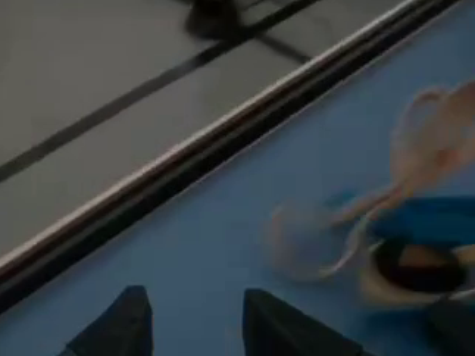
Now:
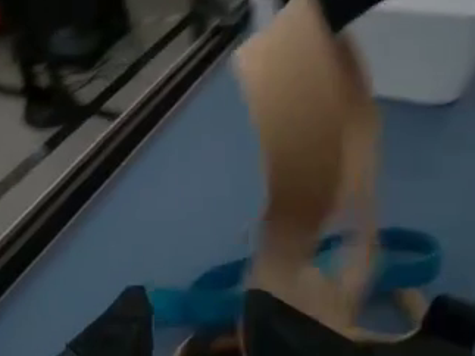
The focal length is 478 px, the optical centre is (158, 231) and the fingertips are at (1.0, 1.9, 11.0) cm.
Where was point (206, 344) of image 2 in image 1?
[397, 252]
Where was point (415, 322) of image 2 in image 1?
out of view
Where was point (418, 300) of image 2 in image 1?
out of view
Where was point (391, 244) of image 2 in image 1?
out of view
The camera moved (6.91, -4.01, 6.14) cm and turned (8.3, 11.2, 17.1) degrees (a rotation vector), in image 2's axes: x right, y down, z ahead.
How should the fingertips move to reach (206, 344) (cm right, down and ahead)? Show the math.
Same point in image 1: (397, 252)
Lens distortion: small
Corrected for the turn = (397, 252) rotated by (-8.3, -11.2, -17.1) degrees = (297, 264)
Shift in x = 297 - 206 = 91 px
Pixels from centre = 297 - 158 = 139 px
Depth = (focal length * move right - pixels from centre * move ahead) / shift = (478 * 6.91 - 139 * 6.14) / 91 = (3302.98 - 853.46) / 91 = 2449.52 / 91 = 26.9 cm
Right of the camera = (x - centre x) * depth / focal length = (206 - 158) * 26.9 / 478 = 2.7 cm
Down from the camera = (y - centre y) * depth / focal length = (344 - 231) * 26.9 / 478 = 6.4 cm
Offset = (right, down, depth) - fingertips = (2.7, 6.4, 26.9) - (1.0, 1.9, 11.0) = (1.7, 4.5, 15.9) cm
Between the fingers? no
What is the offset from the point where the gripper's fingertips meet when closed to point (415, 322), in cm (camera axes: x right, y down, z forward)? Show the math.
Same point in image 1: out of view, so can't triangulate
Depth by eye ~ 27.0 cm
Right of the camera ~ 14.7 cm
Down from the camera ~ 5.2 cm
Offset = (right, down, depth) - fingertips = (14.7, 5.2, 27.0) - (1.0, 1.9, 11.0) = (13.7, 3.3, 16.0) cm
Between the fingers? no
